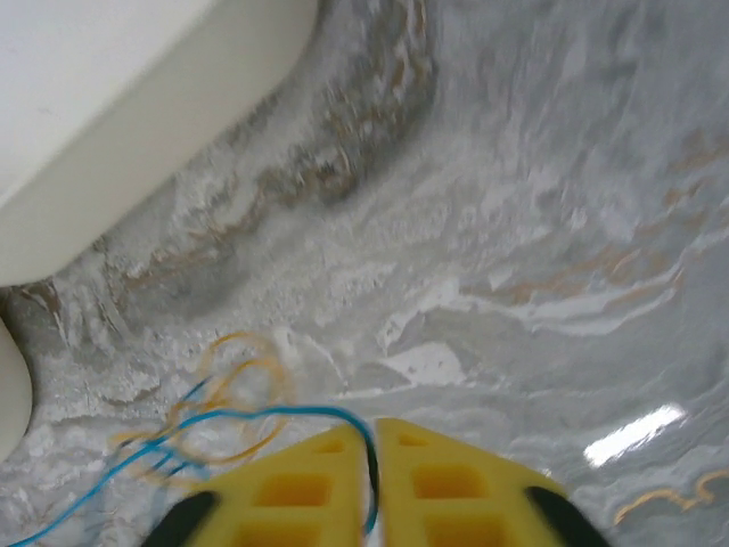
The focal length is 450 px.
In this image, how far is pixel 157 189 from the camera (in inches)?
9.12

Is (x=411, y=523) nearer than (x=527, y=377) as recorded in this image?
Yes

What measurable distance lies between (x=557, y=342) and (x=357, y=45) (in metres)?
0.16

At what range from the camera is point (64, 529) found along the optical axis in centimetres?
25.6

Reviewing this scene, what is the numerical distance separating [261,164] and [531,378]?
15.8 cm

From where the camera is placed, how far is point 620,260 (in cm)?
17.7

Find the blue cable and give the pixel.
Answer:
[229, 413]

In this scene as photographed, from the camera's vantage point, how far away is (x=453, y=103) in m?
0.19

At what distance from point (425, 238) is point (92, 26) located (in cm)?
21.1

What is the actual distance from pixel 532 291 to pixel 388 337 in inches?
2.58

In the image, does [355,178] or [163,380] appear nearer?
[355,178]

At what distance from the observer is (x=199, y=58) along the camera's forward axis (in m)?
0.15

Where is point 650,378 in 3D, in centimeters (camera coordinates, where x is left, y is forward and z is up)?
(-11.4, 17.6, -4.2)

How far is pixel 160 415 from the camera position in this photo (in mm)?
237

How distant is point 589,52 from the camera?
6.99 inches

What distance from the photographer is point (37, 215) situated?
6.96 inches

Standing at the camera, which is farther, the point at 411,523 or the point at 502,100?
the point at 502,100

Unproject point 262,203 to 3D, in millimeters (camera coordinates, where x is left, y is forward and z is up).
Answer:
(50, 217, 34)
